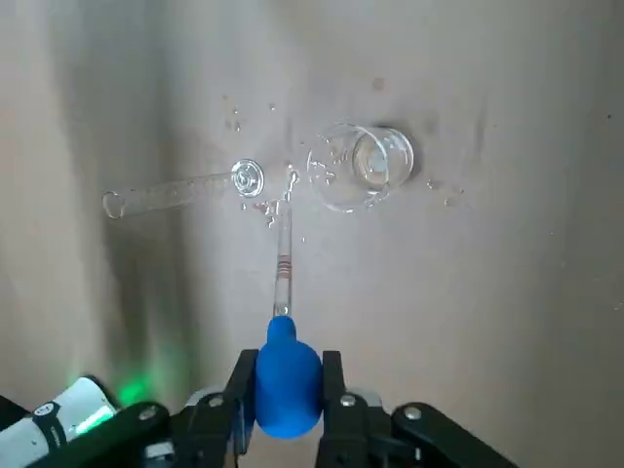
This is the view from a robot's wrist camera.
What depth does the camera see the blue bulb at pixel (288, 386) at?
12.8 cm.
